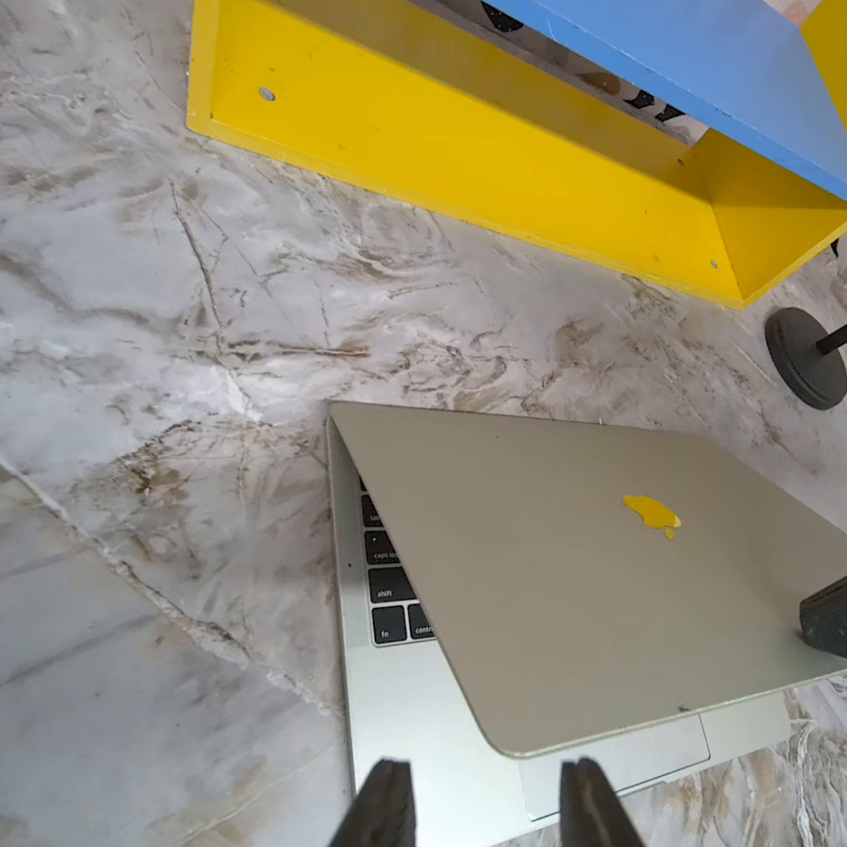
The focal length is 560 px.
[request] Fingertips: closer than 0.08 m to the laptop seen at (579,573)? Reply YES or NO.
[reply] NO
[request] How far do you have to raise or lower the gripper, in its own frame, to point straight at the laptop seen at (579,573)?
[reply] 0.042 m down
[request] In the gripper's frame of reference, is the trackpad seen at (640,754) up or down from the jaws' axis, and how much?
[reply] 0.199 m down
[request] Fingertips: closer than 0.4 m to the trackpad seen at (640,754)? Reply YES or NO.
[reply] YES
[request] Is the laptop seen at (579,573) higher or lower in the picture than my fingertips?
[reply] higher
